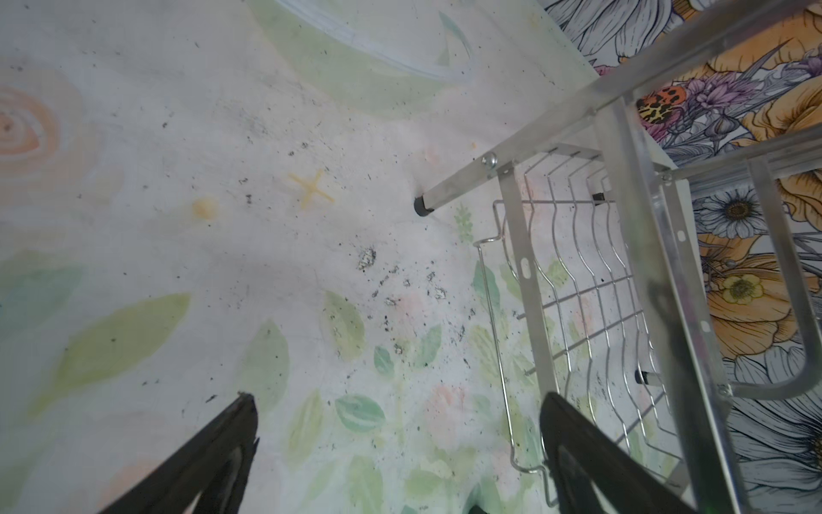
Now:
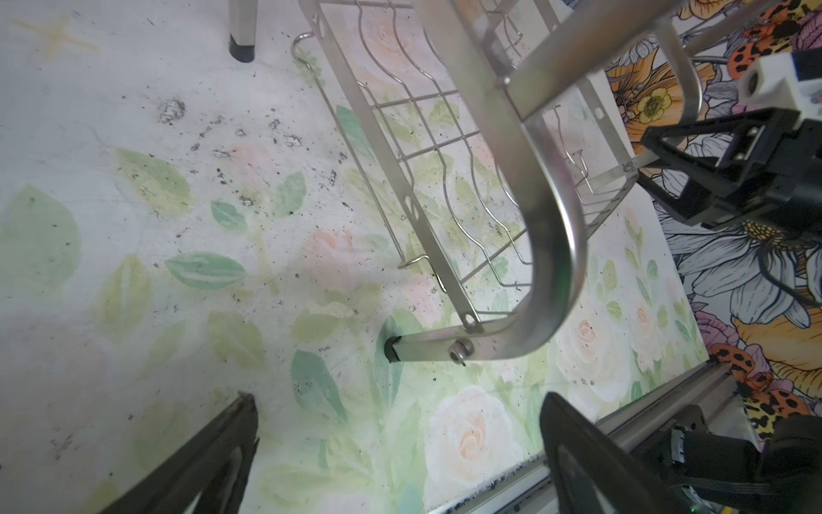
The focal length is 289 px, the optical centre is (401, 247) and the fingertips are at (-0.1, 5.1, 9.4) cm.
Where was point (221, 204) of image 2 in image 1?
[381, 350]
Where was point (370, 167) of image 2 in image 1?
[489, 325]
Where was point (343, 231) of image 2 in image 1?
[459, 389]
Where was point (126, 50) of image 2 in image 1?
[349, 202]
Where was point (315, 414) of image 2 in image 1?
out of view
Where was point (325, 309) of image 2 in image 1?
[432, 467]
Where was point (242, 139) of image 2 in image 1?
[406, 289]
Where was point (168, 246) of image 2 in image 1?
[340, 386]
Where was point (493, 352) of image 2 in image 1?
out of view
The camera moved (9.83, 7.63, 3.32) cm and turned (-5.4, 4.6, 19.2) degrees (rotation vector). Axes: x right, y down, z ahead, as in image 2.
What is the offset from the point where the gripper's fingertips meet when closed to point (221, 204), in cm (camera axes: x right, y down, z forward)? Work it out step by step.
Same point in image 1: (381, 350)
Lens distortion: small
Corrected for the turn = (381, 350) rotated by (5.4, -4.6, -19.2) degrees = (389, 326)
Disparity in x = 389 - 221 = 168 px
Pixels from centre = 389 - 401 = -12 px
Depth = (focal length × move right - pixels from centre × move ahead) / disparity = (289 × 9.83 - (-12) × 3.32) / 168 = (2840.87 - (-39.84)) / 168 = 2880.71 / 168 = 17.1 cm
Right of the camera ≈ -10.6 cm
Down from the camera ≈ -2.4 cm
Offset = (right, down, depth) - fingertips = (-10.6, -2.4, 17.1) - (-0.1, 5.1, 9.4) = (-10.5, -7.5, 7.7) cm
Is that point where the fingertips would close? no
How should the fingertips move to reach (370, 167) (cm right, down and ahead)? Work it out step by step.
Same point in image 1: (489, 325)
Lens distortion: small
Corrected for the turn = (489, 325) rotated by (5.4, -4.6, -19.2) degrees = (479, 267)
Disparity in x = 479 - 370 = 109 px
Pixels from centre = 479 - 401 = 78 px
Depth = (focal length × move right - pixels from centre × move ahead) / disparity = (289 × 9.83 - 78 × 3.32) / 109 = (2840.87 - 258.96) / 109 = 2581.91 / 109 = 23.7 cm
Right of the camera ≈ -2.5 cm
Down from the camera ≈ -6.1 cm
Offset = (right, down, depth) - fingertips = (-2.5, -6.1, 23.7) - (-0.1, 5.1, 9.4) = (-2.4, -11.2, 14.3) cm
Is that point where the fingertips would close? no
